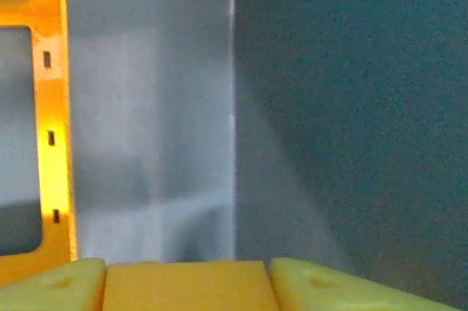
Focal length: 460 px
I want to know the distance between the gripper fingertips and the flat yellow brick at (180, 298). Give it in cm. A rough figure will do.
1
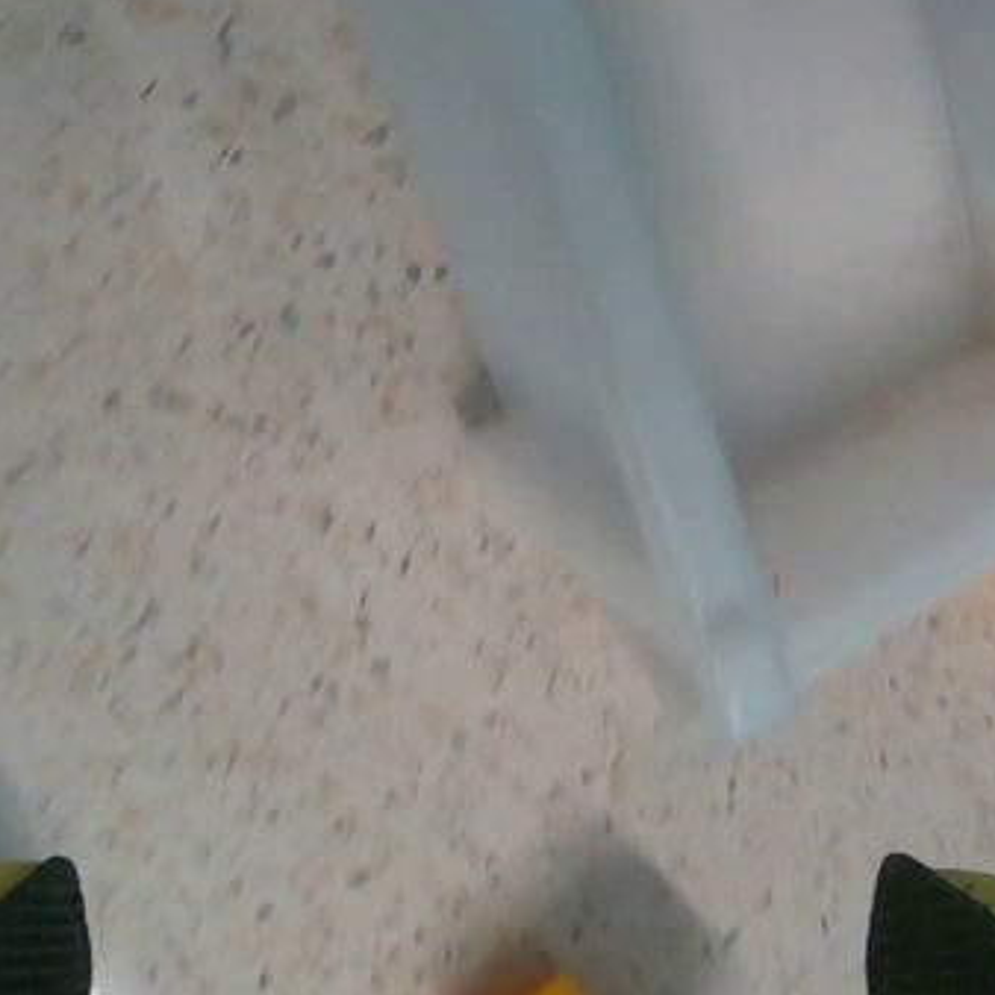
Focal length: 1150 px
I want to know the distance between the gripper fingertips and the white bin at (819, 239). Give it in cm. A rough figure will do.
16
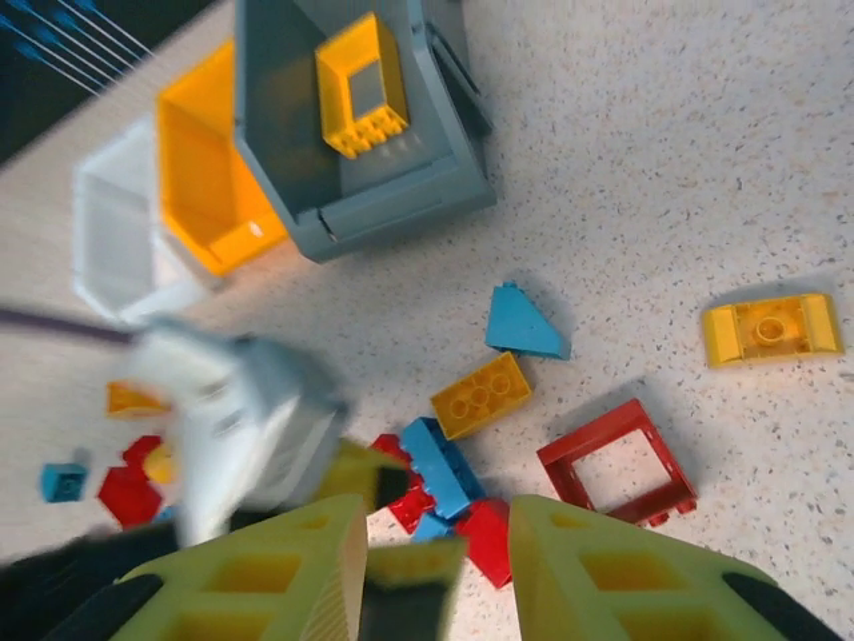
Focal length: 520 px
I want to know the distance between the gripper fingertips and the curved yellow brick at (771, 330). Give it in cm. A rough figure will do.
25
